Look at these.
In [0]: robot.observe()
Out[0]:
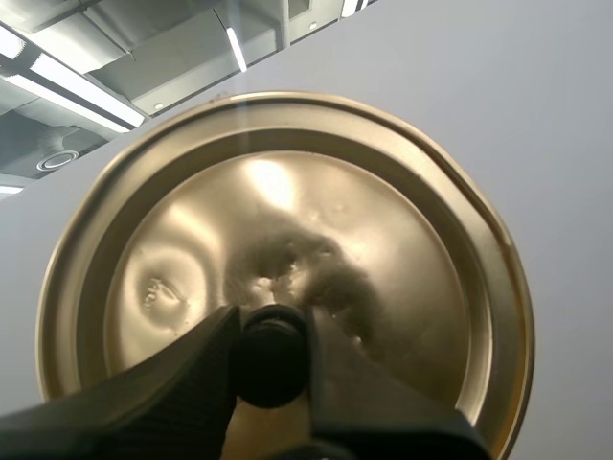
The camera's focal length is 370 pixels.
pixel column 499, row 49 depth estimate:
33.5 cm.
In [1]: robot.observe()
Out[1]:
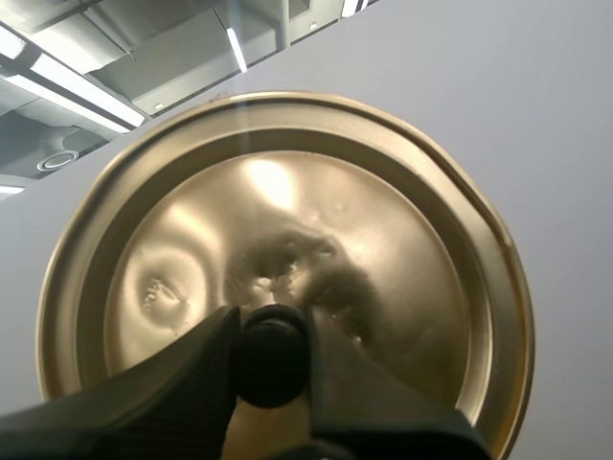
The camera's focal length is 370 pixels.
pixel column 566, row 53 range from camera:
33.4 cm.
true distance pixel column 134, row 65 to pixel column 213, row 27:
58.3 cm.
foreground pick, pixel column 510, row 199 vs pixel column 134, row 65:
Pixel column 510, row 199.
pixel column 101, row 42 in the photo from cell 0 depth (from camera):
207.6 cm.
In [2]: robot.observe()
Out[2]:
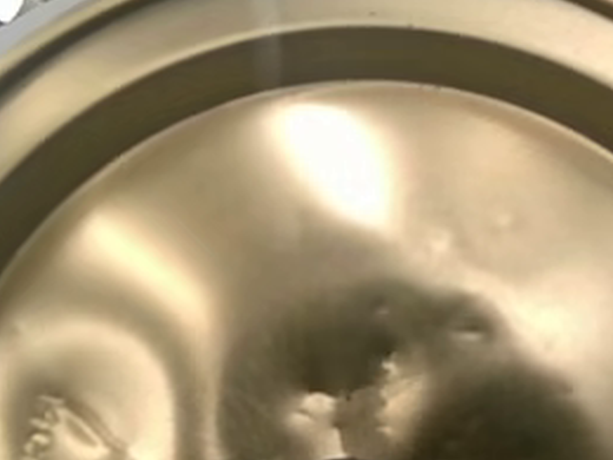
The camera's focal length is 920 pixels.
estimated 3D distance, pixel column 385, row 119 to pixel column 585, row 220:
3.3 cm.
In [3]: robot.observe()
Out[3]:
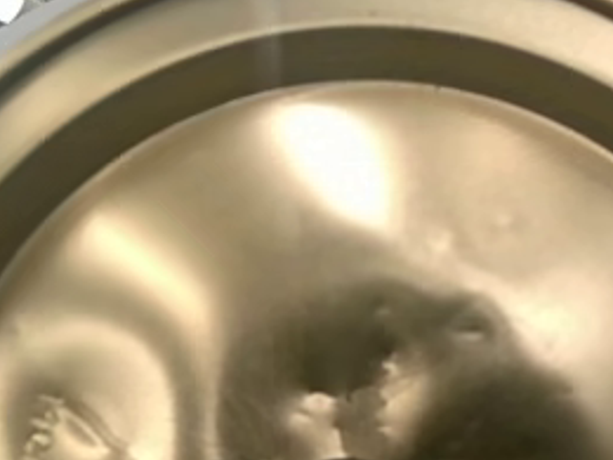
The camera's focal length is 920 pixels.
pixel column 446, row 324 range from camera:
13.2 cm.
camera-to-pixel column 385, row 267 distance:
13.4 cm.
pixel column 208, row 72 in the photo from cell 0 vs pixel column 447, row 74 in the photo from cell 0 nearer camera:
Pixel column 447, row 74 in the photo from cell 0.
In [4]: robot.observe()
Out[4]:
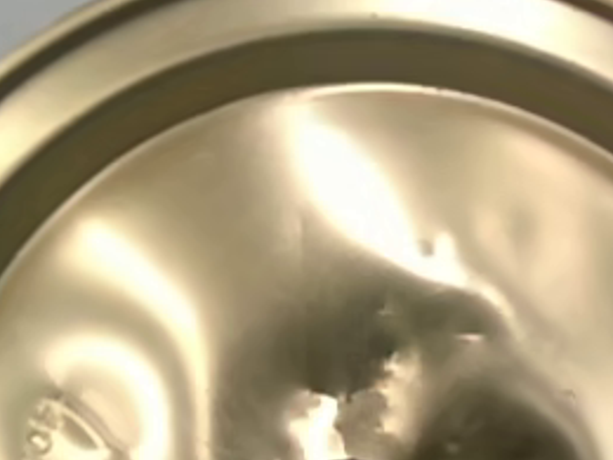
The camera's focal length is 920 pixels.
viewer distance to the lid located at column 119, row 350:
14.5 cm.
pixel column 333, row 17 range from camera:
13.4 cm.
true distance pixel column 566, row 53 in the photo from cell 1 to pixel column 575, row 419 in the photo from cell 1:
33.3 cm.
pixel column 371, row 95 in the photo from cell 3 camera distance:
13.6 cm.
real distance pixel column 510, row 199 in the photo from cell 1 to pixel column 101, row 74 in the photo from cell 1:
270.5 cm.
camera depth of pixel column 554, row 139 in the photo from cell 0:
33.3 cm.
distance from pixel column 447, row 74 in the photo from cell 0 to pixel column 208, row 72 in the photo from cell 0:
313.1 cm.
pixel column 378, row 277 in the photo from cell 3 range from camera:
13.4 cm.
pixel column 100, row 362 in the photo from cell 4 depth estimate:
14.6 cm.
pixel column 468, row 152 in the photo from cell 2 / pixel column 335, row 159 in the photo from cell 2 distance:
2.0 cm.
